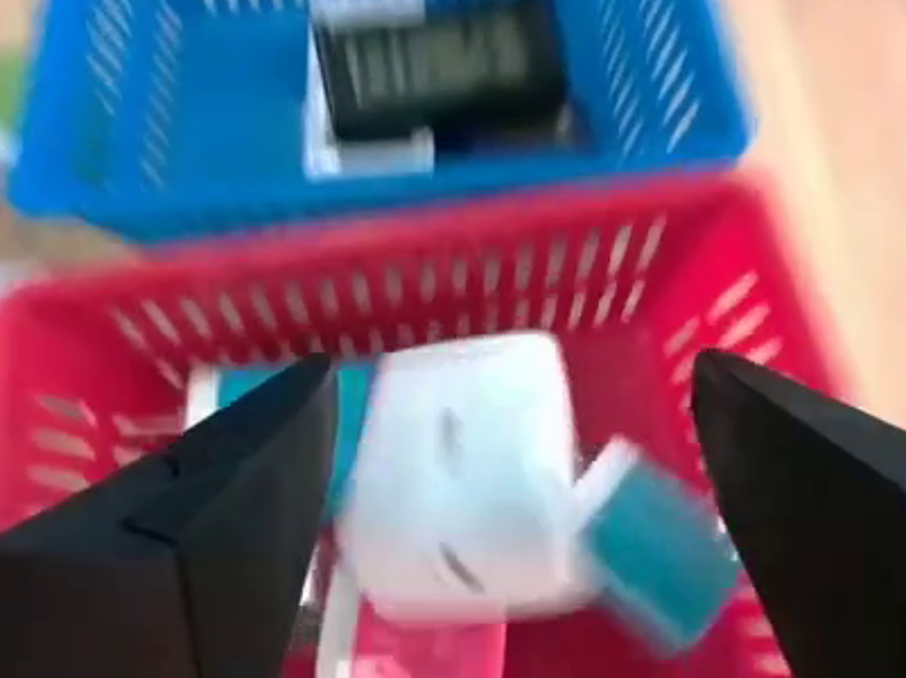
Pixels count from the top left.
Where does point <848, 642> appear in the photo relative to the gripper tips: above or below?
below

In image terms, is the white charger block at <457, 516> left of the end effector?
yes

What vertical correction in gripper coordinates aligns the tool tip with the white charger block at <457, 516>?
down: 0.032 m

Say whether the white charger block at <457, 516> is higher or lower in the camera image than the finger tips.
lower

